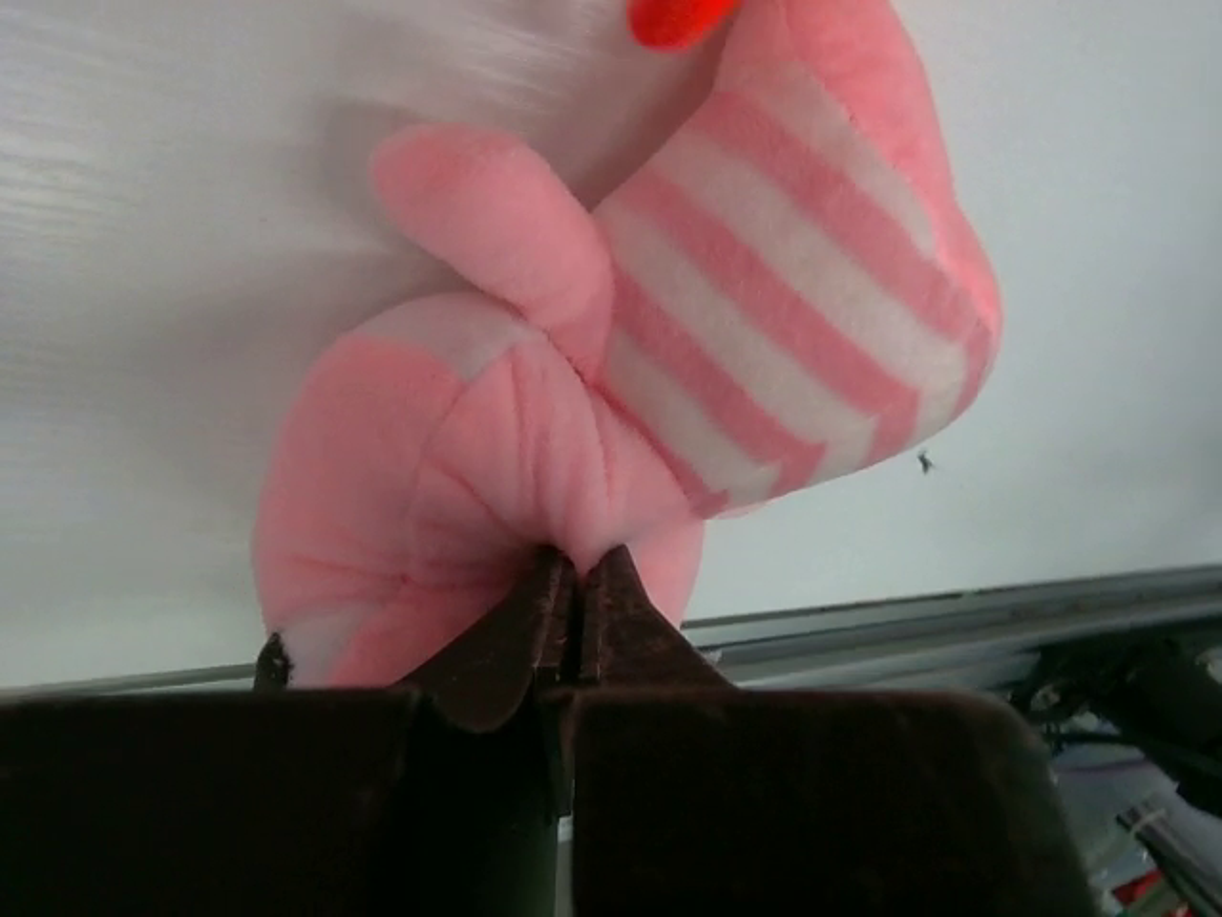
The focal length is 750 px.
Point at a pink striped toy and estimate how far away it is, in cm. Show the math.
Location: (770, 314)
Opposite edges: (267, 480), (961, 216)
Span in pixels = √((961 - 267)² + (480 - 216)²) = 743 px
Real span ≈ 13.9 cm
Depth = focal length · real span / span in pixels = 750 · 13.9 / 743 = 14.0 cm
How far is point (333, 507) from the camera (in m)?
0.137
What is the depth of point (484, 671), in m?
0.082
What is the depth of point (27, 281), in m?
0.136
